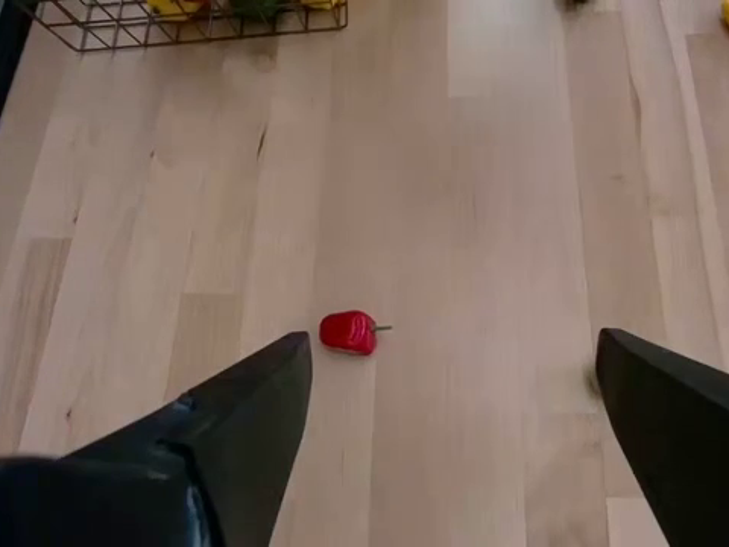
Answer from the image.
Seen from the camera, the spot at 252,172 lies at a depth of 15.5 inches.
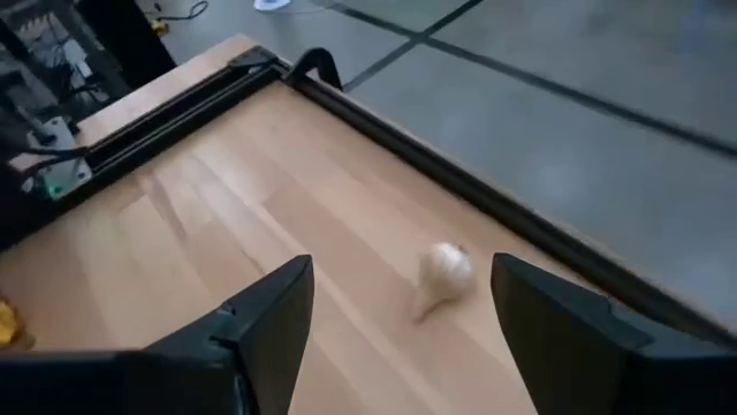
Seen from the camera, the spot at 608,344 lies at a depth of 2.5 inches.
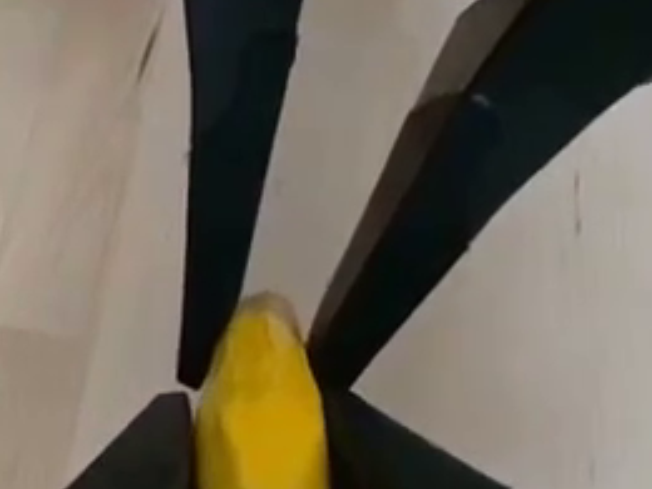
Seen from the camera, the spot at 555,447 lies at a depth of 10.7 inches.
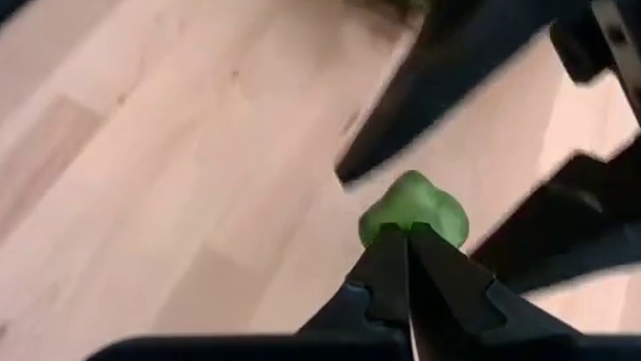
Seen from the camera, the spot at 5,83 lies at a depth of 11.4 inches.
